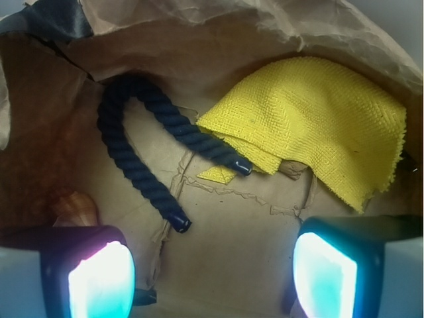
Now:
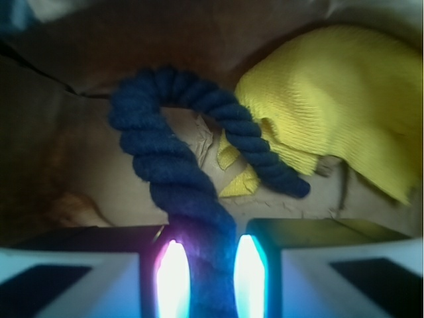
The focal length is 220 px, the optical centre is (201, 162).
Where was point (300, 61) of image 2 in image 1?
[280, 81]
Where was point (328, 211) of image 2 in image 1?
[293, 208]
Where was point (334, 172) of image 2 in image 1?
[301, 176]
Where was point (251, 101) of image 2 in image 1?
[236, 105]
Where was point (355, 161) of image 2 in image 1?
[317, 169]
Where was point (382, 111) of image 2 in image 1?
[343, 130]
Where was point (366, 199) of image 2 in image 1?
[325, 202]
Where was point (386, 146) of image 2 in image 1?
[344, 159]
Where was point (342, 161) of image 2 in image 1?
[308, 168]
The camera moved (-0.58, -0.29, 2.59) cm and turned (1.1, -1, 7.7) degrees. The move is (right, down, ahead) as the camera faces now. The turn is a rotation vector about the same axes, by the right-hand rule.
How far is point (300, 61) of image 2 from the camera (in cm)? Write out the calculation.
Same point in image 1: (280, 81)
Lens distortion: small
With the camera's turn undone = (280, 81) rotated by (-1.1, 1, -7.7) degrees = (272, 75)
Parallax in x = 272 − 300 = -28 px
Pixels from centre = 272 − 201 = 71 px
Depth = (focal length × move right − pixels from centre × move ahead) ÷ parallax = (220 × (-0.58) − 71 × 2.59) ÷ (-28) = (-127.6 − 183.89) ÷ (-28) = -311.49 ÷ (-28) = 11.1 cm
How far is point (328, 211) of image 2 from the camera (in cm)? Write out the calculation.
Same point in image 1: (293, 208)
Lens distortion: too large to triangulate
Depth ≈ 14.0 cm
